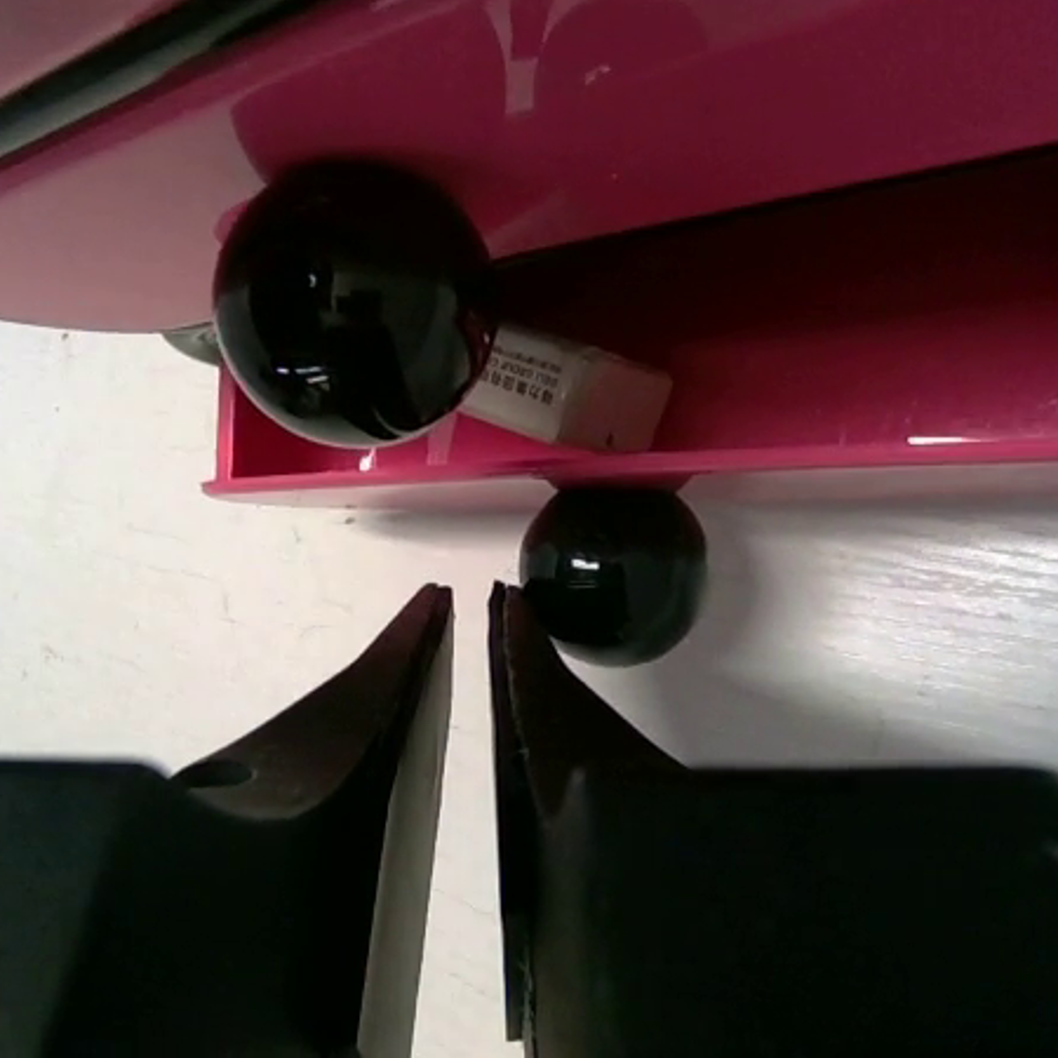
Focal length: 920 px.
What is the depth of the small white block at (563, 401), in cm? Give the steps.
True span ≈ 1.6 cm
Opposite edges: (550, 442), (582, 346)
Span in the image = √((582 − 550)² + (442 − 346)²) = 101 px
Depth = focal length × true span ÷ span in the image = 920 × 1.6 ÷ 101 = 14.6 cm
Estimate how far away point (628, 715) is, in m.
0.183
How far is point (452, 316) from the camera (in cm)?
9.7
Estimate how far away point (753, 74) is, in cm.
7.7
